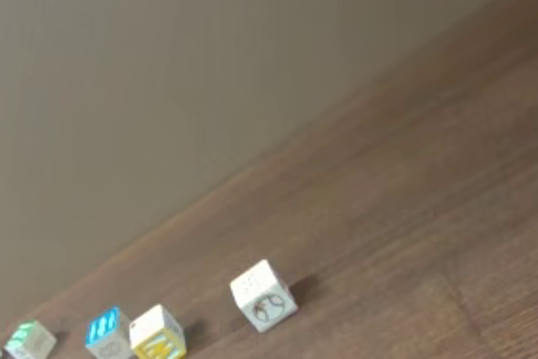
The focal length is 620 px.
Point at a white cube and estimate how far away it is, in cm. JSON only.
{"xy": [258, 289], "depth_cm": 40.0}
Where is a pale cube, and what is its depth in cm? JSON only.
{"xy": [105, 340], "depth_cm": 48.0}
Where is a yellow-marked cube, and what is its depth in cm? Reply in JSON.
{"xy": [157, 333], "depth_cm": 43.7}
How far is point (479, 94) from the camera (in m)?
0.466
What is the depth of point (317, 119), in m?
0.614
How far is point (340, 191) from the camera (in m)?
0.482
